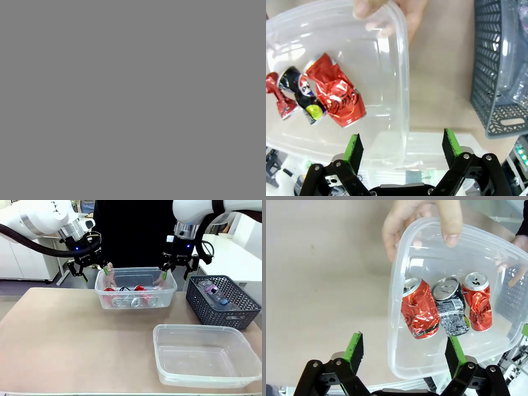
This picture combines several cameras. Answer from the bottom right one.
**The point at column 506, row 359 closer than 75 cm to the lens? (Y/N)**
N.

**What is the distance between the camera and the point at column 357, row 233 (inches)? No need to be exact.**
Roughly 11 in.

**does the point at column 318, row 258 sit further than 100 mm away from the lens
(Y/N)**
Y.

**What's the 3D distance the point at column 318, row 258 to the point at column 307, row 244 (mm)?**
Roughly 37 mm.

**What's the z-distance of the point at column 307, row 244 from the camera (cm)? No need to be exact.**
Roughly 26 cm.

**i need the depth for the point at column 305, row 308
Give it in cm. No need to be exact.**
Roughly 30 cm.

